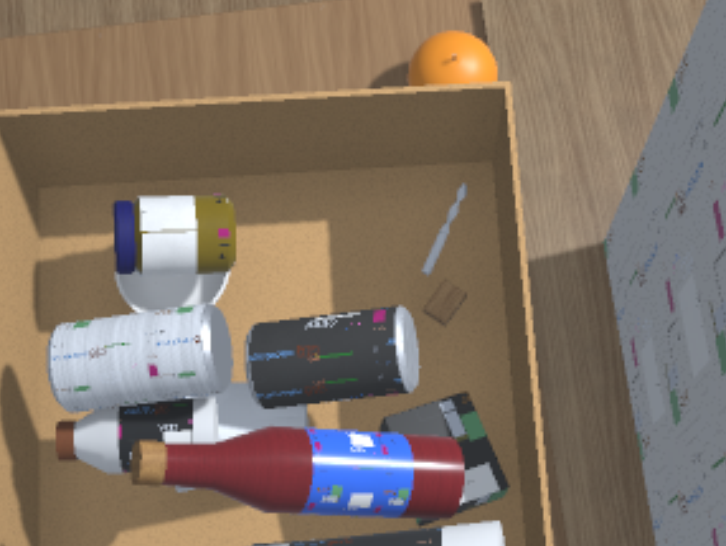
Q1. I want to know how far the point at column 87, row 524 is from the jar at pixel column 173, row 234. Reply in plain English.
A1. It's about 0.25 metres.

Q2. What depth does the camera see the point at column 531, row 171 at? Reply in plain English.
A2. The camera is 2.36 metres from the point at column 531, row 171.

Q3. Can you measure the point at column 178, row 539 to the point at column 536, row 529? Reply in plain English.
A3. Close to 0.30 metres.

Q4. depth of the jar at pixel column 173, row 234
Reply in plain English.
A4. 1.25 metres or so.

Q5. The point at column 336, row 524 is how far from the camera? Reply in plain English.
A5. About 1.29 metres.

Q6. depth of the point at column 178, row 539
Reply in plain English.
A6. 1.29 metres or so.

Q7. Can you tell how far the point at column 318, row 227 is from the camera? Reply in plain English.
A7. About 1.36 metres from the camera.

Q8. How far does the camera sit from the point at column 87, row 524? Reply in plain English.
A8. It's 1.29 metres away.

